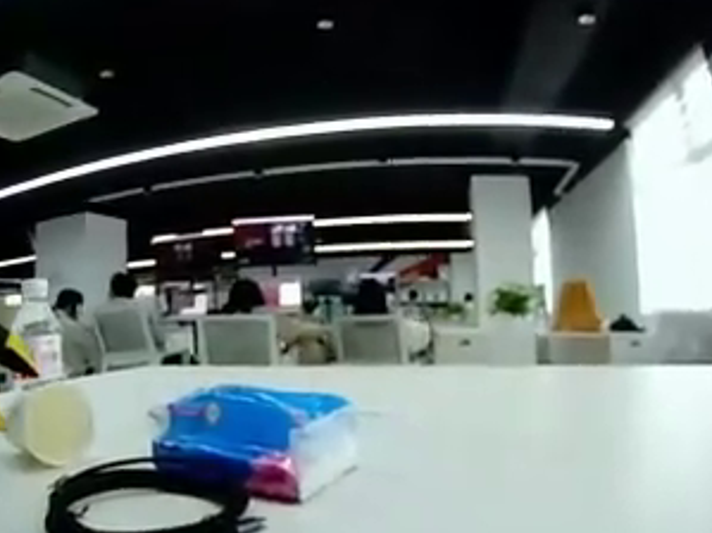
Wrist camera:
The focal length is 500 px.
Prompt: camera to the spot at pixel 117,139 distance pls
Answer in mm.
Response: Roughly 3959 mm.

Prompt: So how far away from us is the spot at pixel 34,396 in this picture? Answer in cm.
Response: Its depth is about 36.7 cm.

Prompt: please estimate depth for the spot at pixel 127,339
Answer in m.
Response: That's 2.971 m.

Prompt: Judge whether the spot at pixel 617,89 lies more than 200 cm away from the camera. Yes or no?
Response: yes

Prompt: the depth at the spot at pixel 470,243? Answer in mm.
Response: About 5103 mm from the camera.

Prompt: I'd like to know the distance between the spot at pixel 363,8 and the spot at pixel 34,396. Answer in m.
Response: My estimate is 3.023 m.

